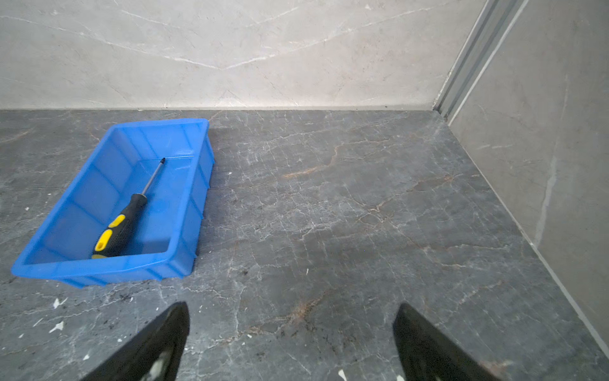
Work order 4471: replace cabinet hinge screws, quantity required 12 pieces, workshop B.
Input: Camera-to-screwdriver seen at column 124, row 224 range? Roughly is fine.
Output: ~24 centimeters
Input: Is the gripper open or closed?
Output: It is open.
Input: teleop check: sideways distance from claw to the screwdriver seen at column 124, row 224? Roughly is fine.
Output: 19 centimeters left
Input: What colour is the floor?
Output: The floor is dark grey with lighter veins.
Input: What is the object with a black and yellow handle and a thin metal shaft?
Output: It is a screwdriver.
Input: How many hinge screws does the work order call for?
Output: The work order calls for 12 pieces.
